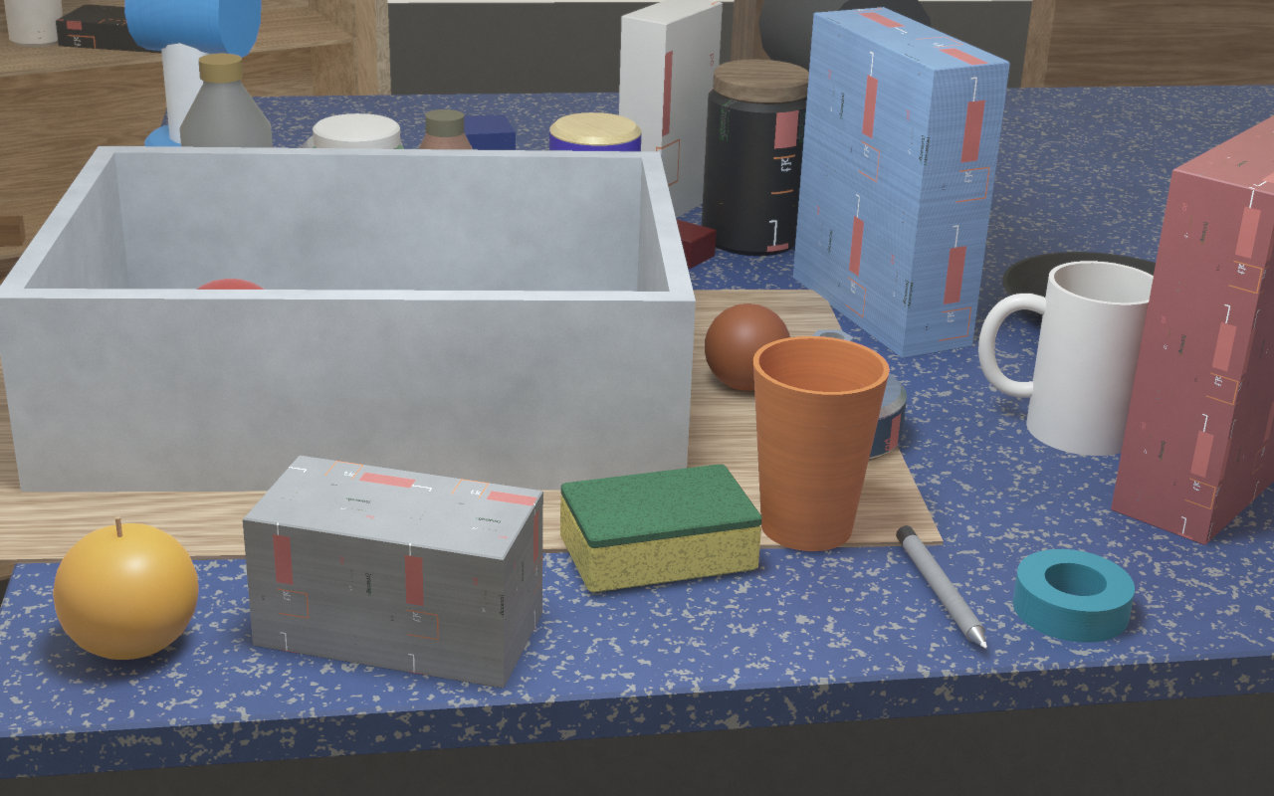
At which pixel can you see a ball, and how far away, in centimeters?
(741, 342), 107.2 centimeters

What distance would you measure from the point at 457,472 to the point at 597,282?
0.865ft

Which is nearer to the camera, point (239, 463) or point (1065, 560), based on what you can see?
point (1065, 560)

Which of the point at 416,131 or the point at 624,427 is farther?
the point at 416,131

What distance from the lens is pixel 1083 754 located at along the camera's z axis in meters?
2.067

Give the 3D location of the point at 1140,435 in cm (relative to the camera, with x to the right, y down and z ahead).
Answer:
(28.6, 2.1, 95.7)

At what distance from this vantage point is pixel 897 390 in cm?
103.4

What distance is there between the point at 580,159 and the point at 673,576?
1.206ft

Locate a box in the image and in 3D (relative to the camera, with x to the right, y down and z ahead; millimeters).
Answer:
(396, 569), at (-113, 81, 796)

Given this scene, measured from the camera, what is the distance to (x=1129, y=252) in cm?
136.2

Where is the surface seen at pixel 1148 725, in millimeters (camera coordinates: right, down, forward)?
(644, 413, 2123)

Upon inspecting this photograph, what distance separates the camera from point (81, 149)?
2334mm

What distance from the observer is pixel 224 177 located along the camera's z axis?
3.738 ft

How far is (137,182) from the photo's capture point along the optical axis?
44.76 inches

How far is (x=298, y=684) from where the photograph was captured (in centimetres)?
81.0

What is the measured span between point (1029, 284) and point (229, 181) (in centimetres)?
58.5

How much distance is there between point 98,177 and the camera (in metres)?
1.082

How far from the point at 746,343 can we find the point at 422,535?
34.0 centimetres

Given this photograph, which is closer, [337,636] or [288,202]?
[337,636]
